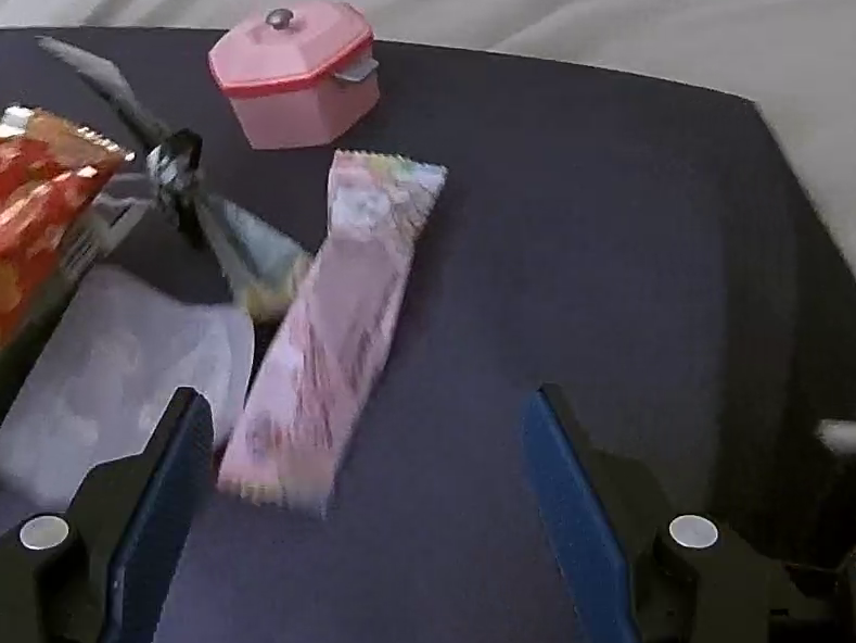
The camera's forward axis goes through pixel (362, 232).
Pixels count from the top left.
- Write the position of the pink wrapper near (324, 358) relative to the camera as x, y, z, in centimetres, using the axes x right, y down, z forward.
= -1.1, 3.3, 17.5
